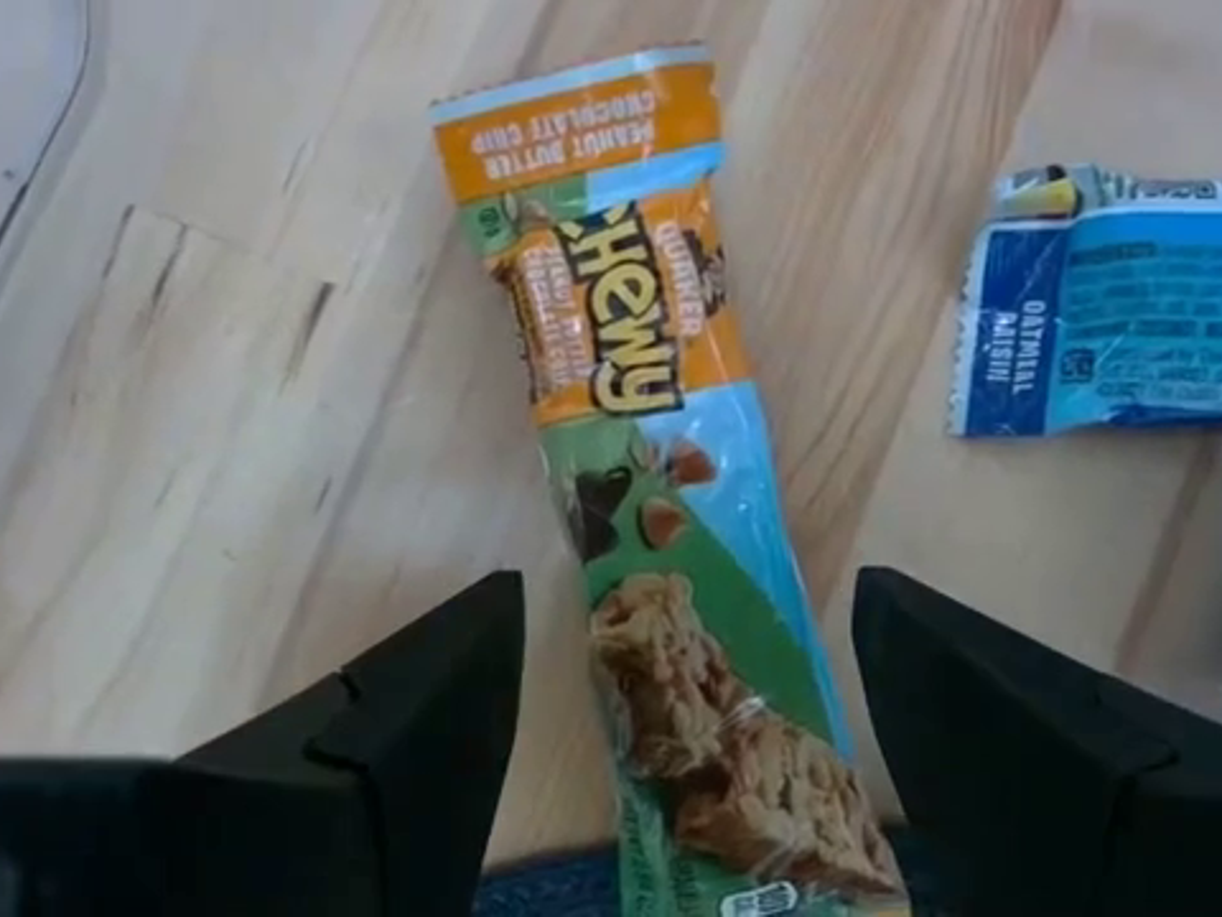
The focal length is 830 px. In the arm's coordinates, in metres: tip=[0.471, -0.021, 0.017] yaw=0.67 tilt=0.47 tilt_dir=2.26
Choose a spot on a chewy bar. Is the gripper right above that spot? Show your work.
Chewy bar: at (1182, 301)
Spot straight below the gripper: (692, 608)
Offset right in the image ≈ 0.071 m
Offset up in the image ≈ 0.042 m
Image right, in the arm's axes = (cos(yaw), sin(yaw)) = (cos(0.67), sin(0.67)) = (0.784, 0.621)
Image up, in the arm's axes = (-sin(yaw), cos(yaw)) = (-0.621, 0.784)
Move = offset right · image right + offset up · image up = 0.071 · (0.784, 0.621) + 0.042 · (-0.621, 0.784) = (0.030, 0.077) m
New position = tip + move = (0.471, -0.021) + (0.030, 0.077) = (0.501, 0.056) m
Distance to move = √(0.030² + 0.077²) = 0.083 m
Lined up (within 0.02 m)? 0.083 ≥ 0.02, so no
